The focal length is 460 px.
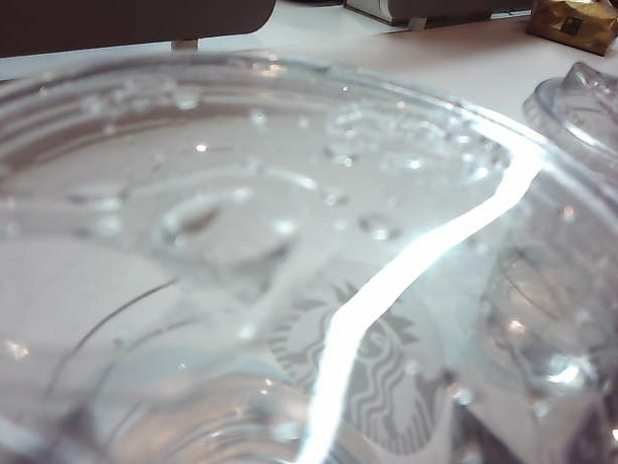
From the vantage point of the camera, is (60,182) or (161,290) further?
(60,182)

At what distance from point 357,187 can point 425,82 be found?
0.839ft

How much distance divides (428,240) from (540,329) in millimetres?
81

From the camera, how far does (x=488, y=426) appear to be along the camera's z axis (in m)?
0.194

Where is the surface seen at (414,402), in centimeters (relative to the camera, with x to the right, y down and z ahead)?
(4.6, 7.4, 19.9)

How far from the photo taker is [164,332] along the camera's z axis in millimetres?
211

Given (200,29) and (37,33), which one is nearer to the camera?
(37,33)

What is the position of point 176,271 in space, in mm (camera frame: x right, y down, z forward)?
(-69, 20, 239)

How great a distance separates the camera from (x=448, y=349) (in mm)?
224

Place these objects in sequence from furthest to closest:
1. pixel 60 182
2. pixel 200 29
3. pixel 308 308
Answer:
pixel 200 29 > pixel 60 182 > pixel 308 308

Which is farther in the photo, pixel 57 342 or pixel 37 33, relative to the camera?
pixel 37 33

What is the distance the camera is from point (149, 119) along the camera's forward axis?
0.361 m

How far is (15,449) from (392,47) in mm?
602

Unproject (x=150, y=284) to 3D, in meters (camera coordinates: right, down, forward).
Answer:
(-0.079, 0.026, 0.231)

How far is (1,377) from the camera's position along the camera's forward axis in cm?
18.7

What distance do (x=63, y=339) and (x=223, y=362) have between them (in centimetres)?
7.1

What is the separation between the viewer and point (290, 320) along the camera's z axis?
225 millimetres

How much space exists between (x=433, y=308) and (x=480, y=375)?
0.043 metres

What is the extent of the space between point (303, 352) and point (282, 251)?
6.8 cm

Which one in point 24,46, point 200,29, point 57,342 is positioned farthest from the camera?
point 200,29

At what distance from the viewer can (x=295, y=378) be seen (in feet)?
0.657

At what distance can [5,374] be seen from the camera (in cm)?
18.8

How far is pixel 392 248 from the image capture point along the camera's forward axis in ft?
0.919
